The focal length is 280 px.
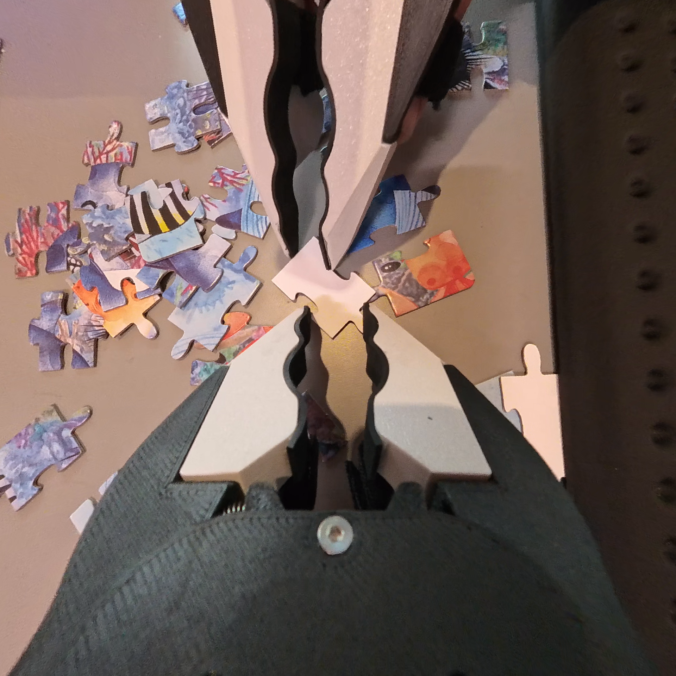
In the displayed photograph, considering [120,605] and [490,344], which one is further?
[490,344]

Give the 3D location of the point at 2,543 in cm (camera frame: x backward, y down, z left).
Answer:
(-15.2, 11.0, 18.0)

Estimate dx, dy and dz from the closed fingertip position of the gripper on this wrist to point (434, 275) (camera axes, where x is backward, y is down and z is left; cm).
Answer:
(-0.1, -1.8, -5.2)

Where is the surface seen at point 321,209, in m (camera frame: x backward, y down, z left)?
(-0.164, -0.074, 0.009)

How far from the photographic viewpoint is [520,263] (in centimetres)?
15.1

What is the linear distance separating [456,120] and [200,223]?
162 millimetres

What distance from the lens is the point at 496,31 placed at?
16.9 cm

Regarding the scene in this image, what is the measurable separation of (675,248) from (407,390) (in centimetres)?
14.7

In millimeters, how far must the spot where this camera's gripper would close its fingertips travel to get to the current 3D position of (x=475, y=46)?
179

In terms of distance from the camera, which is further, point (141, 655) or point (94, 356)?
point (94, 356)

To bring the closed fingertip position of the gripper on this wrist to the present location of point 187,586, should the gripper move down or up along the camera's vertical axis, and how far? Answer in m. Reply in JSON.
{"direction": "down", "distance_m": 0.053}

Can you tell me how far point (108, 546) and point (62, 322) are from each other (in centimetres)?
17.2

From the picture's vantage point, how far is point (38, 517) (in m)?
0.153

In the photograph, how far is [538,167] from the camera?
0.514 feet

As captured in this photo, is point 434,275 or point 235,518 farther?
point 434,275

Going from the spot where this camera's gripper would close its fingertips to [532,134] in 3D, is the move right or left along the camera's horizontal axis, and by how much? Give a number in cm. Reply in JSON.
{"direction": "right", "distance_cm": 10.9}

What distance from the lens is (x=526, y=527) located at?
0.176ft

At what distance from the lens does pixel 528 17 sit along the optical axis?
169mm

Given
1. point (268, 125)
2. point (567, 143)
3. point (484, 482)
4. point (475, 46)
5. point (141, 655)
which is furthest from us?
point (475, 46)

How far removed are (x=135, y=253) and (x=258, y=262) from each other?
7.5 cm

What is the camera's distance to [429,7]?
0.076 m

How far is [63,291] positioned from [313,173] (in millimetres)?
166

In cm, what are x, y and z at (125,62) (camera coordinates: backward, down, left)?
(-18.9, -18.4, 14.2)

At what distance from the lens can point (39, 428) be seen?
0.159 m

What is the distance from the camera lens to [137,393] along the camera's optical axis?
6.22 inches

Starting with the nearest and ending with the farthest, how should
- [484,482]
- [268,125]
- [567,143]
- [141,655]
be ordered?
[141,655]
[484,482]
[268,125]
[567,143]
